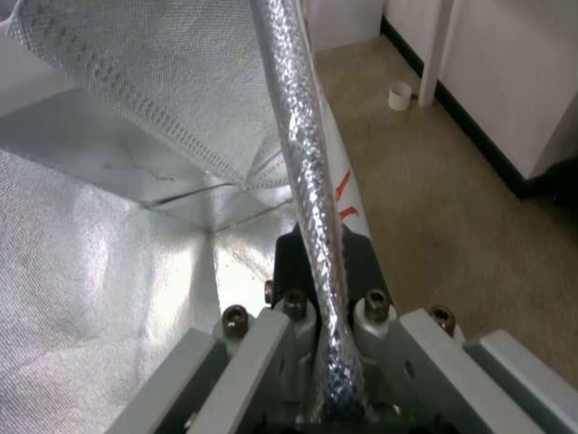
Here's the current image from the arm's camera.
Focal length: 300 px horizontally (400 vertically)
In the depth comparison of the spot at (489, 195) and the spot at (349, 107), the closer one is the spot at (489, 195).
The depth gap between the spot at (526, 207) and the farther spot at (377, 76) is 41 centimeters.
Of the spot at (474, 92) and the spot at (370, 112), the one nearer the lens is the spot at (474, 92).
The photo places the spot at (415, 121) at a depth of 112 centimeters.
